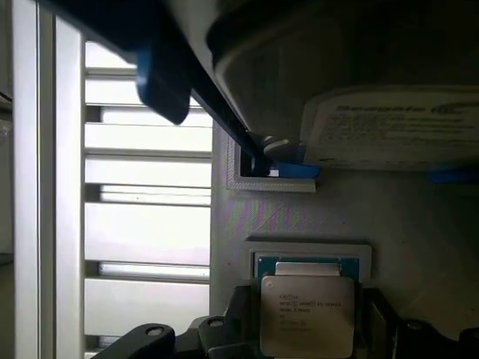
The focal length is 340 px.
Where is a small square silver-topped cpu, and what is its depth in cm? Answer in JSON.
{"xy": [306, 320], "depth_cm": 15.0}
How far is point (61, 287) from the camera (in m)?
0.179
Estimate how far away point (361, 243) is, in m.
0.163
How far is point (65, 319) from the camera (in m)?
0.179
